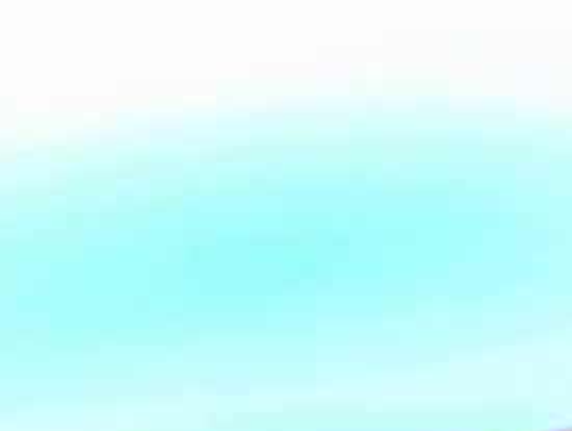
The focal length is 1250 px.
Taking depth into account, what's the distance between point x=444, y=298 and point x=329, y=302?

approx. 2.6 cm

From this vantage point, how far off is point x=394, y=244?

approx. 24.6 cm

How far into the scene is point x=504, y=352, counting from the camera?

approx. 27.6 cm

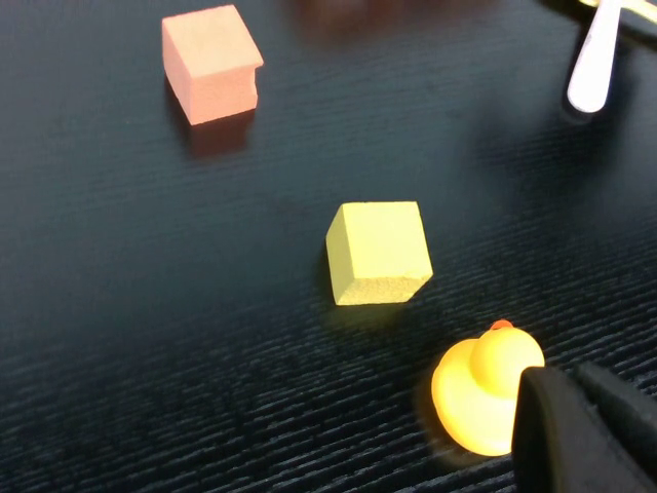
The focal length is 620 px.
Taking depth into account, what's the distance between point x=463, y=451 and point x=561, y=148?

approx. 19.4 cm

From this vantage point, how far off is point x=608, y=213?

approx. 35.7 cm

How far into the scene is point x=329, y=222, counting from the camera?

approx. 31.6 cm

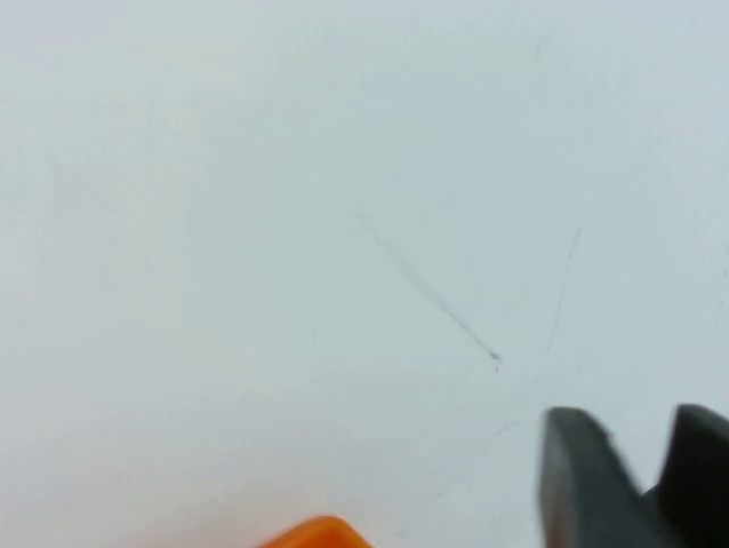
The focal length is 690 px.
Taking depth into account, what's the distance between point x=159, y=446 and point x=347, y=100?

approx. 14.1 cm

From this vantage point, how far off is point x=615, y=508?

approx. 8.0 cm

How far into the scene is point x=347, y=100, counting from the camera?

approx. 24.4 cm

